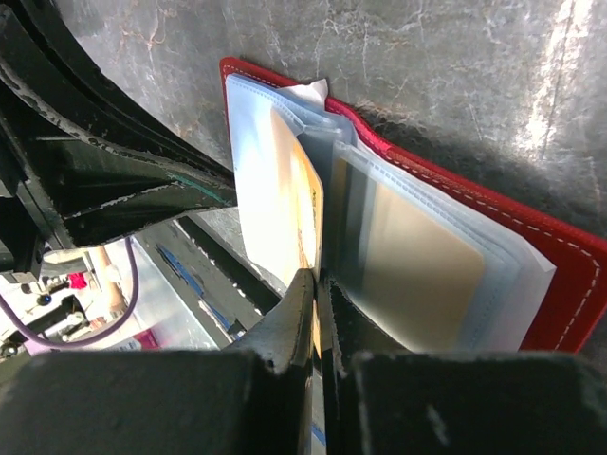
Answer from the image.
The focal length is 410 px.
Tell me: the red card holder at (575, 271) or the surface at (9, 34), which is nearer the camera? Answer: the red card holder at (575, 271)
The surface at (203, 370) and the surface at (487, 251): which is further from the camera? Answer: the surface at (487, 251)
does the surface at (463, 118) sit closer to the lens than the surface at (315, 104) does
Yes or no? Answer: yes
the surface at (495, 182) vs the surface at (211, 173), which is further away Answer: the surface at (211, 173)
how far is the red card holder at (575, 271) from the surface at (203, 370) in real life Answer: 9 centimeters
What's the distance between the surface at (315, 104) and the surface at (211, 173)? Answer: 7 centimeters
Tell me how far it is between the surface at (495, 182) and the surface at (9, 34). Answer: 14 centimeters
